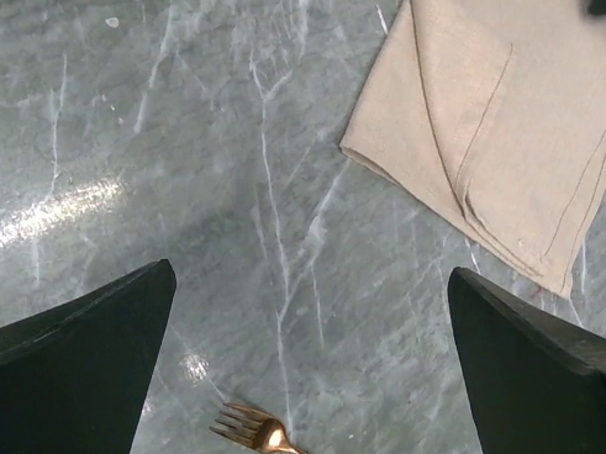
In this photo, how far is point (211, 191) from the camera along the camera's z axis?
31.0 cm

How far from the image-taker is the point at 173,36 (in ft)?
0.993

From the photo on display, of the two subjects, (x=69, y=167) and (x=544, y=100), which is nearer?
(x=69, y=167)

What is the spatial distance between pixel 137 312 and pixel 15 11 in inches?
9.34

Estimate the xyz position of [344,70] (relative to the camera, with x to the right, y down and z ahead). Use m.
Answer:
(0.030, -0.111, 0.341)

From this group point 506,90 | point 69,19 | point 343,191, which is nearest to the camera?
point 69,19

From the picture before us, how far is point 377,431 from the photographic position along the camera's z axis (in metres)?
0.350

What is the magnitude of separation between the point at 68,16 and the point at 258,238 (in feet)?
0.565

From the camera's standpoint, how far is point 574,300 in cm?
41.6

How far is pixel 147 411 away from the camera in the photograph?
0.977ft

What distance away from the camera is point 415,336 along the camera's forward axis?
36.1 centimetres

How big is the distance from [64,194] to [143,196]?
0.141ft

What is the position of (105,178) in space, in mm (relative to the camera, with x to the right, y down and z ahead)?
(-116, -29, 290)

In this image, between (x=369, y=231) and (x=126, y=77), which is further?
(x=369, y=231)

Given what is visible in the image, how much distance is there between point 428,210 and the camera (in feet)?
1.195

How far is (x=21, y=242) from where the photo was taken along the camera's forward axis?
0.276 meters

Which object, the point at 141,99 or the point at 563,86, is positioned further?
the point at 563,86

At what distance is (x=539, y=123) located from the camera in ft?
1.316

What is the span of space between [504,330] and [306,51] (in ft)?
0.901

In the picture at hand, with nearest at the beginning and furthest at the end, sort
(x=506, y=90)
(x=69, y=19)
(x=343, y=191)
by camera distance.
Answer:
1. (x=69, y=19)
2. (x=343, y=191)
3. (x=506, y=90)

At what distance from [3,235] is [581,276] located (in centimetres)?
44.2

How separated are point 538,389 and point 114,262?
10.16 inches

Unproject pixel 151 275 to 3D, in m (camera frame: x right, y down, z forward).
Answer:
(-0.042, 0.013, 0.136)
